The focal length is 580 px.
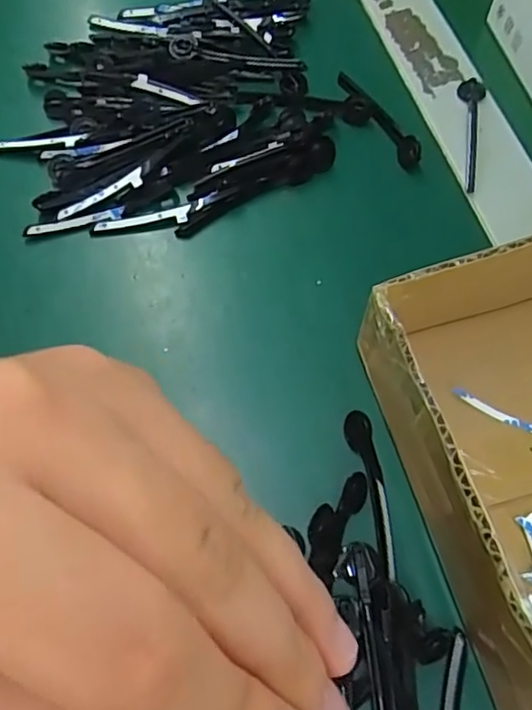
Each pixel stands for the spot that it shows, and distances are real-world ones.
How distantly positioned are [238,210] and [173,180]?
36mm

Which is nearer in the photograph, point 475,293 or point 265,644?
point 265,644

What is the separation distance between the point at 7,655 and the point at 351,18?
0.354 m

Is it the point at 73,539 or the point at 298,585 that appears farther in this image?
the point at 298,585

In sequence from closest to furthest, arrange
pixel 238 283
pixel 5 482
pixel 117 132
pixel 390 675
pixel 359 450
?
pixel 5 482 < pixel 390 675 < pixel 359 450 < pixel 238 283 < pixel 117 132

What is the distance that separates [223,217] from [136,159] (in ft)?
0.170

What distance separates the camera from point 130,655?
0.083 metres

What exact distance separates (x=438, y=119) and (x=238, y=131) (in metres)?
0.105

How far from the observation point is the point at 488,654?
205mm

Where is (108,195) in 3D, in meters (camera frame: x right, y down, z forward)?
(-0.076, -0.077, 0.281)

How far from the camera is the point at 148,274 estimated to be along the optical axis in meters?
0.272

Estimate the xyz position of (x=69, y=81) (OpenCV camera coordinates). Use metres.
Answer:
(-0.105, -0.145, 0.310)

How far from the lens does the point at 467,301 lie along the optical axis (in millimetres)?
240

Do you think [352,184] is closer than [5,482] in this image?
No

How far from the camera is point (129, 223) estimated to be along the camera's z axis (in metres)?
0.278

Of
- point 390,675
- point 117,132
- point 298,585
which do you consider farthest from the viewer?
point 117,132

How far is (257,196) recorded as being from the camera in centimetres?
28.6

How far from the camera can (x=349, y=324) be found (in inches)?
10.56

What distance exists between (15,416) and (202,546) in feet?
0.124

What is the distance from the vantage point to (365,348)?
0.237 meters

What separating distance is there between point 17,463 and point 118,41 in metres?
0.293

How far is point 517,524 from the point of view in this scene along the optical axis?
0.218 metres

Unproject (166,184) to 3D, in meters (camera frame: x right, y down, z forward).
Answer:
(-0.048, -0.083, 0.284)
